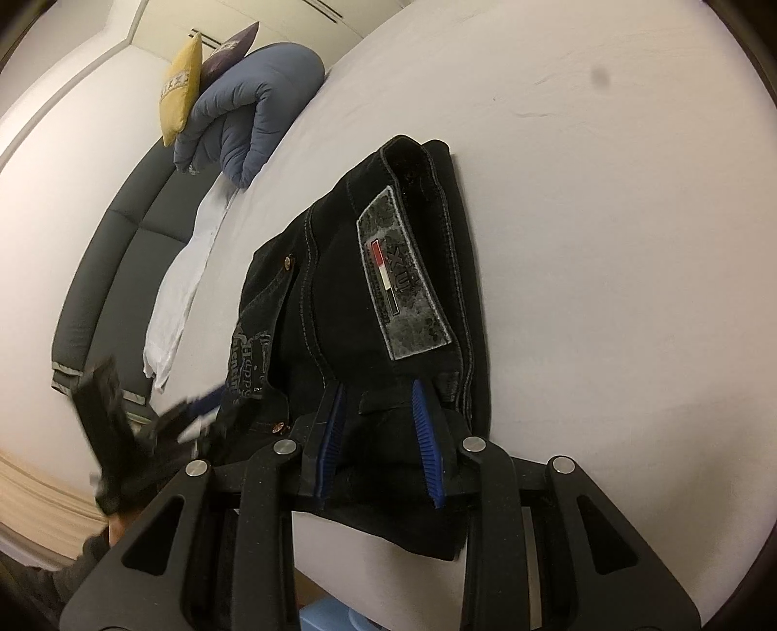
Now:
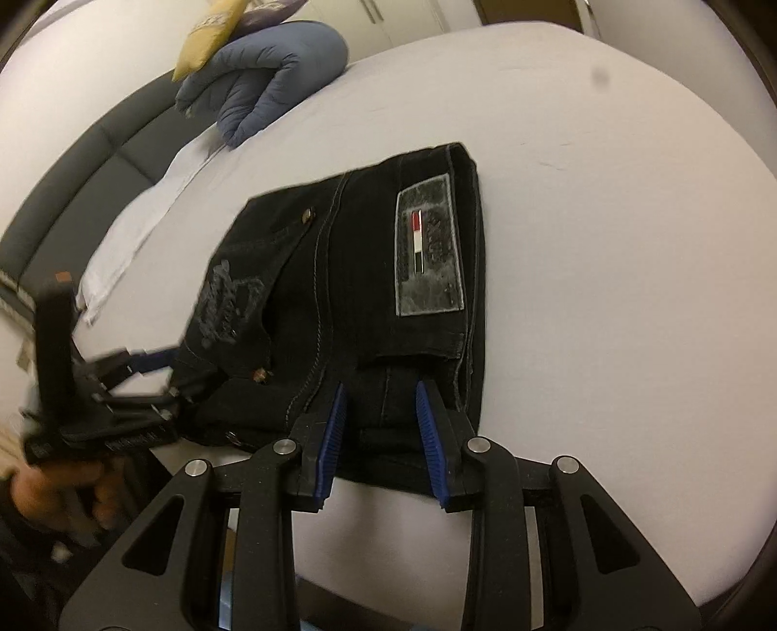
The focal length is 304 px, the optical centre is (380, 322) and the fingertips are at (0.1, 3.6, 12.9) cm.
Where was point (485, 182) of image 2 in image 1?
[461, 158]
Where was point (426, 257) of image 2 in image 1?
[397, 294]
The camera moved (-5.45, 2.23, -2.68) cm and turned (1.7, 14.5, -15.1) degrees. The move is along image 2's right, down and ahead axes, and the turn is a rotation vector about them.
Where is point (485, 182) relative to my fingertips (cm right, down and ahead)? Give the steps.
In image 1: (461, 158)
Lens distortion: noticeable, but triangulation still works here
With the camera's turn undone = (461, 158) rotated by (-1.7, -14.5, 15.1) degrees = (418, 192)
Parallax in x = 418 − 485 = -67 px
Pixels from centre = 418 − 380 = 38 px
Depth = (focal length × move right − pixels from centre × move ahead) / parallax = (304 × (-5.45) − 38 × (-2.68)) / (-67) = (-1656.8 − (-101.84)) / (-67) = -1554.96 / (-67) = 23.2 cm
Right of the camera ≈ 9.2 cm
Down from the camera ≈ -12.1 cm
Offset = (right, down, depth) − fingertips = (9.2, -12.1, 23.2) − (0.1, 3.6, 12.9) = (9.1, -15.7, 10.3) cm
Between the fingers? no
